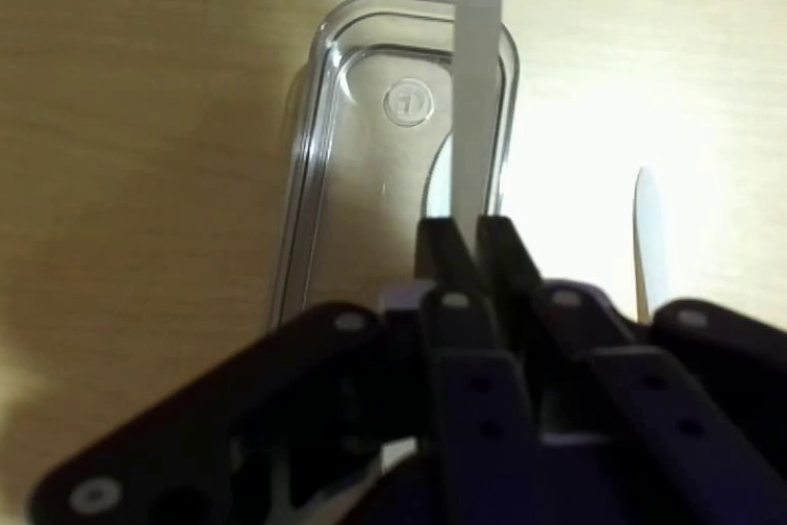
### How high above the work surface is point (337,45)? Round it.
0.00 m

